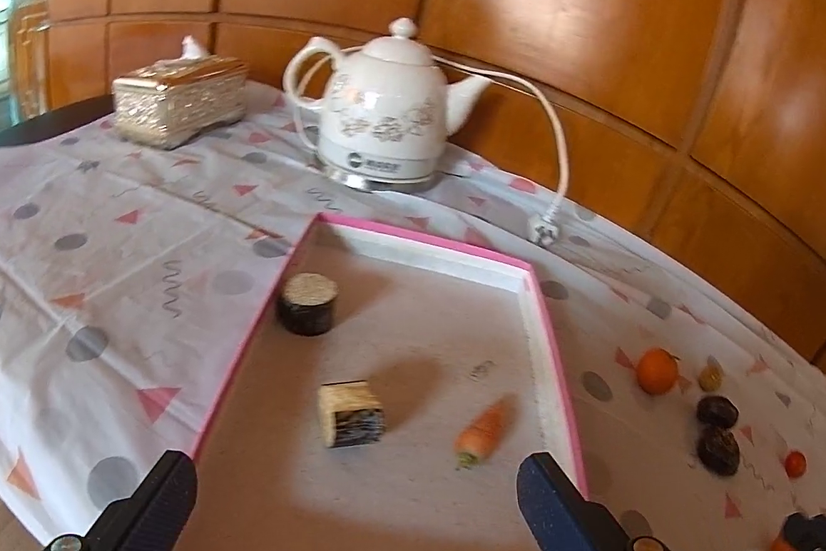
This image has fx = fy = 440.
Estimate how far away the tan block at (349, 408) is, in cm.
22.3
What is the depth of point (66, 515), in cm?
17.9
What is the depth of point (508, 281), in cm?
35.6
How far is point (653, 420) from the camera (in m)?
0.28
